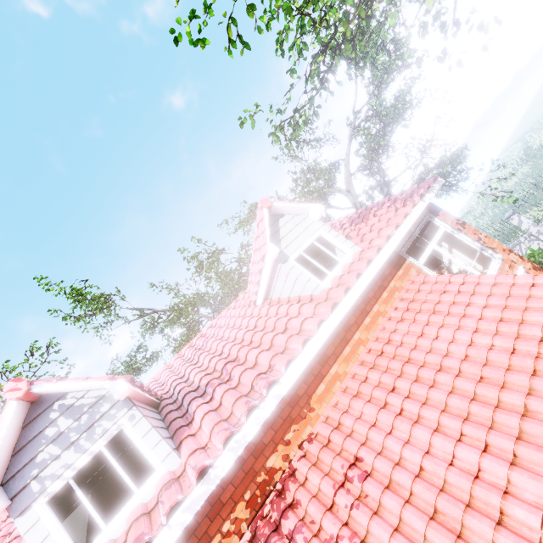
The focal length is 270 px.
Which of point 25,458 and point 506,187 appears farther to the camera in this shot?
point 506,187

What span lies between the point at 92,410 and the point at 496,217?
29.0 meters

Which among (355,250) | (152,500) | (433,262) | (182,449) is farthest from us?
(433,262)

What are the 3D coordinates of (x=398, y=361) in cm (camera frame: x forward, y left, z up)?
(512, -239, -169)

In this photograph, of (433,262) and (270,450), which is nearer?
(270,450)

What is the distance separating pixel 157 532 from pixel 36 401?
2.93 metres

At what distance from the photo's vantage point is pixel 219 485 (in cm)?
429

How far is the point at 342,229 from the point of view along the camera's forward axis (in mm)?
9648

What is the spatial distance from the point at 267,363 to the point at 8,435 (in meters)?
4.08

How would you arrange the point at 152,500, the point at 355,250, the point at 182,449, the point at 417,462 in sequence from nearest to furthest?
the point at 417,462 < the point at 152,500 < the point at 182,449 < the point at 355,250

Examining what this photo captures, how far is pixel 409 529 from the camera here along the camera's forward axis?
321 cm

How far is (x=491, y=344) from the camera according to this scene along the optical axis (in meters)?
4.51

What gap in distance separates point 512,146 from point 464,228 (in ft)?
176

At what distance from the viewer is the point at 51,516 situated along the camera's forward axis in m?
3.88

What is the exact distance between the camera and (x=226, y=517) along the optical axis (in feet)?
13.5

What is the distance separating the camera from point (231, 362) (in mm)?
6199

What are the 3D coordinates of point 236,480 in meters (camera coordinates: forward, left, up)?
(4.35, 0.56, -3.35)

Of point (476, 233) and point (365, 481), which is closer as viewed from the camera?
point (365, 481)

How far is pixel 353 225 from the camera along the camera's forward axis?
9.67m

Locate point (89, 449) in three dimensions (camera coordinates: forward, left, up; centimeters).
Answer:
(430, 288, -281)

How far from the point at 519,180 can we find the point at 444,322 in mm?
27505

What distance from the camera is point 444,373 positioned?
4.48m

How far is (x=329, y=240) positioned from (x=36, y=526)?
24.4 ft
